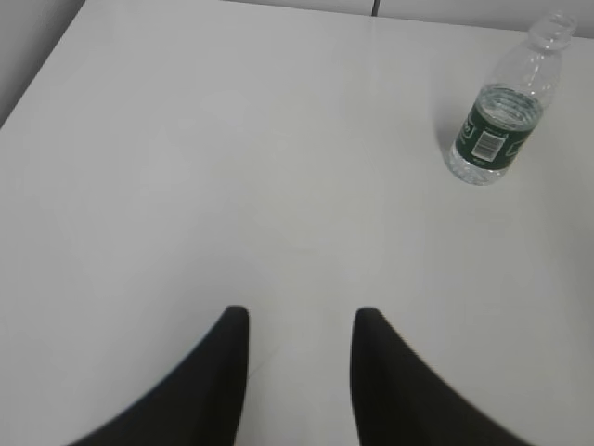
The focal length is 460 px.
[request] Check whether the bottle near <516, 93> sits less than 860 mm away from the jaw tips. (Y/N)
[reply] Y
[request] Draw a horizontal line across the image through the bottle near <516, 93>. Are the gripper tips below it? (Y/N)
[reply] Y
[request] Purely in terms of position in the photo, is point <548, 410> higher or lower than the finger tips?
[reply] lower
